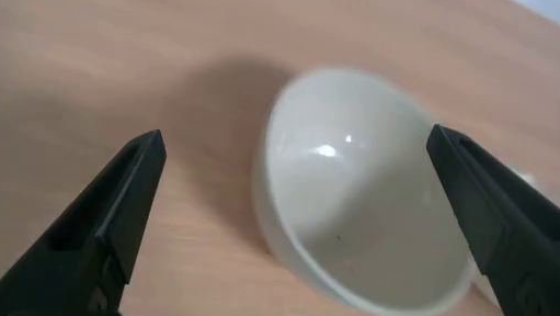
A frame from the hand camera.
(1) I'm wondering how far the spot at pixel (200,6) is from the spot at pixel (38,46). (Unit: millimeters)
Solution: 127 millimeters
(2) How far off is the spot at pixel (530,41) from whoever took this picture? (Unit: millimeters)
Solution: 654 millimeters
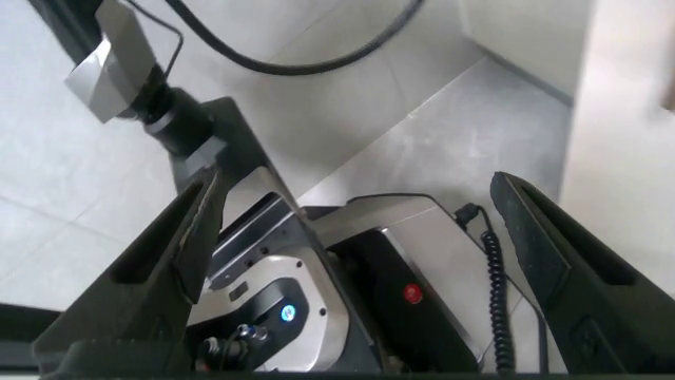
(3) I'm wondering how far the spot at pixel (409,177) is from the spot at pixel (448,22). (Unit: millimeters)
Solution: 373 millimeters
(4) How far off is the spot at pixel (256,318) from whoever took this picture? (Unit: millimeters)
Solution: 411 millimeters
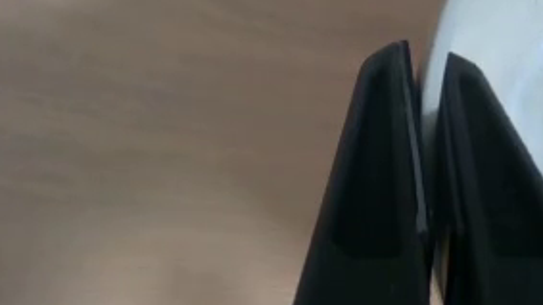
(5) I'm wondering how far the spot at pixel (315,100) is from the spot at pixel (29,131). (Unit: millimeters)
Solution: 74 millimeters
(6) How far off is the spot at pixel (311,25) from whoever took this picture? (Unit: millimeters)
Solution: 192 millimeters
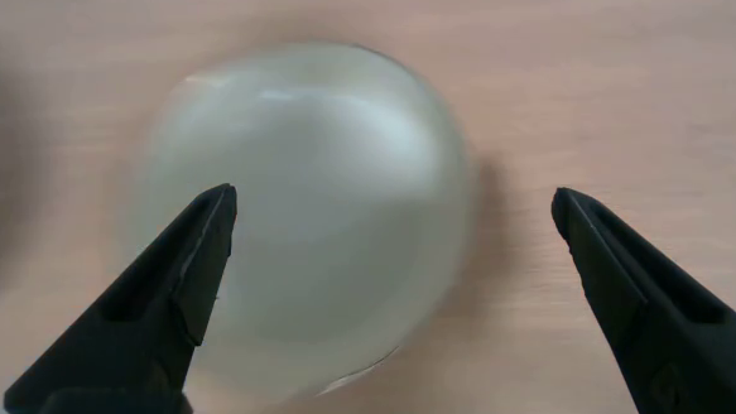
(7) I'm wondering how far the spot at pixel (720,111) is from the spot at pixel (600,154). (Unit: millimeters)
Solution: 53 millimeters
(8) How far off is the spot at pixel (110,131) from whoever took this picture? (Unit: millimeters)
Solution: 230 millimeters
